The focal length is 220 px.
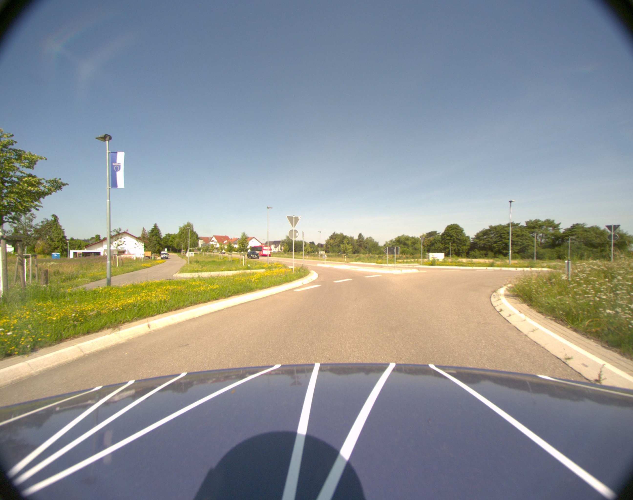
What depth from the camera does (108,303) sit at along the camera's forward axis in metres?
5.93

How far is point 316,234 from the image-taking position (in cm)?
3982

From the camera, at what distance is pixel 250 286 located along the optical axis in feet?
27.8

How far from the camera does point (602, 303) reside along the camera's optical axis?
472 centimetres

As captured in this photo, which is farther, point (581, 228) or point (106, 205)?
point (581, 228)

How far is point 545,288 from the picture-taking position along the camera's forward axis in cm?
650

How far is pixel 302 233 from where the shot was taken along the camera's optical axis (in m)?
16.9

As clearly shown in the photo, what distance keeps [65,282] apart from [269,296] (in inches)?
595

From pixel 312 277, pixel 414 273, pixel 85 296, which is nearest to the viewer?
pixel 85 296

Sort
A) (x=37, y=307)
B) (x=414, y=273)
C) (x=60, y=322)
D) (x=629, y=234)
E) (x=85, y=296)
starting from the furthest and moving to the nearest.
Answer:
(x=629, y=234) > (x=414, y=273) > (x=85, y=296) > (x=37, y=307) > (x=60, y=322)

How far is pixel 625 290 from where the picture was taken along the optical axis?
15.8ft

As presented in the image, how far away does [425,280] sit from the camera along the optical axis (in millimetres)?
11938

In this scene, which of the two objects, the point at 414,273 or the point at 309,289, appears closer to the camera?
the point at 309,289

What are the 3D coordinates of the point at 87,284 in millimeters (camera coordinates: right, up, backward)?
(-13645, -1901, -13176)

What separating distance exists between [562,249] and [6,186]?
86698 millimetres

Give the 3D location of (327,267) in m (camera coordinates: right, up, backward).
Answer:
(1.02, -1.56, -23.25)

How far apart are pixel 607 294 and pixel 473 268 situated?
16567 millimetres

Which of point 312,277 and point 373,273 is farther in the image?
point 373,273

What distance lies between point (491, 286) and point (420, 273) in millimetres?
6610

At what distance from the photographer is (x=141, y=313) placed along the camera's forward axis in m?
4.91

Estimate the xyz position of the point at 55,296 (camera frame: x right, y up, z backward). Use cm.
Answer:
(-681, -114, -578)

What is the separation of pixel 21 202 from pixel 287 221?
911cm

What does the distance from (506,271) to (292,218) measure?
666 inches
